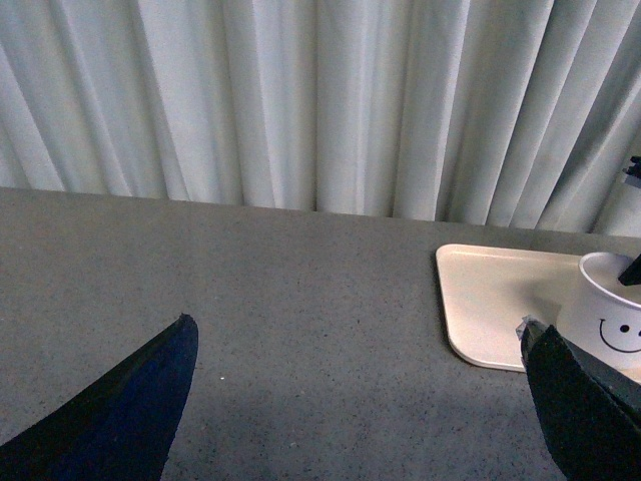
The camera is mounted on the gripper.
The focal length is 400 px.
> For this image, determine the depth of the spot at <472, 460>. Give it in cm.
approx. 31.7 centimeters
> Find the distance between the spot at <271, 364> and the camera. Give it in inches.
approx. 15.6 inches
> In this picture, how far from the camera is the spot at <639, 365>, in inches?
approx. 15.1 inches
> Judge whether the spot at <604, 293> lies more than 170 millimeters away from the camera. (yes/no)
yes
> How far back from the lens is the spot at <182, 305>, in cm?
approx. 47.5 centimeters
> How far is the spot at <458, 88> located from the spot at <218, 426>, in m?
approx. 0.518 meters
